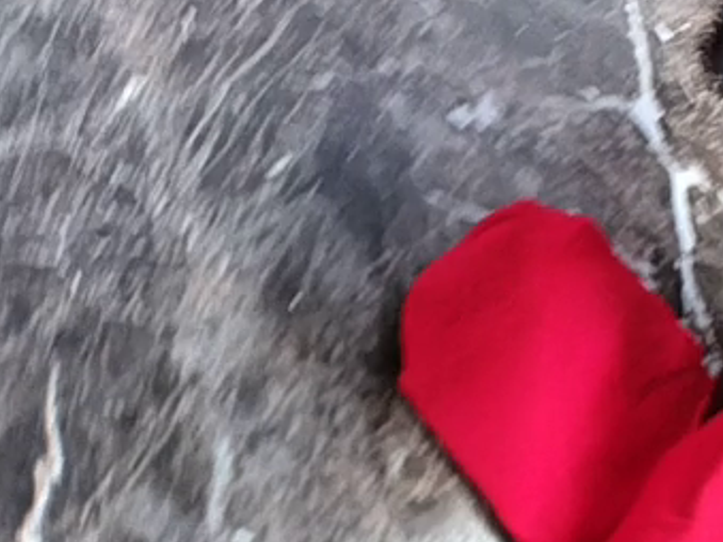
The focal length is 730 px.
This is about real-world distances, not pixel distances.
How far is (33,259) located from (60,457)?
41 mm

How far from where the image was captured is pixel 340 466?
0.140 m

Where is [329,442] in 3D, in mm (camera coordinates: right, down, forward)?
(-6, 34, 142)

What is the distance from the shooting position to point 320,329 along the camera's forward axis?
153 mm

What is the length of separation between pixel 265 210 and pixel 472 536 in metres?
0.083

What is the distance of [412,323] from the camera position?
155mm

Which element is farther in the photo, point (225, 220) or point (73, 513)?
point (225, 220)

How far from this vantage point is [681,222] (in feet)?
0.689

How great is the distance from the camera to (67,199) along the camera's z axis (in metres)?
0.148

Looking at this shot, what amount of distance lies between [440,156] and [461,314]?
0.051 m

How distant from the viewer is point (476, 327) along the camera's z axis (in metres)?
0.152

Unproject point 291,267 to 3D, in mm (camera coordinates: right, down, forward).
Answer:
(-15, -1, 158)

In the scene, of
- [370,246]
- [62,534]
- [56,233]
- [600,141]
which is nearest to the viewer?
[62,534]

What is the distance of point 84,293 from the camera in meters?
0.140

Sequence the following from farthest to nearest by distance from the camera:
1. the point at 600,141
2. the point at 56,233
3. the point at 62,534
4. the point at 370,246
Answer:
the point at 600,141 → the point at 370,246 → the point at 56,233 → the point at 62,534

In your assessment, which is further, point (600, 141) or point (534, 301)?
point (600, 141)

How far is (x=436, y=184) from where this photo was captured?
7.21 inches

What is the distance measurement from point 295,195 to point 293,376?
0.044 metres

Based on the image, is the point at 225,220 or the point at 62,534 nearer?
the point at 62,534

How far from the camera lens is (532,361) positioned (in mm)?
148

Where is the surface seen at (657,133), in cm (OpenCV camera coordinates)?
(9.8, -4.7, 22.8)

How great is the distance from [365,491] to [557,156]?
11.4 cm

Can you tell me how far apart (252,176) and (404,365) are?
5.5 cm
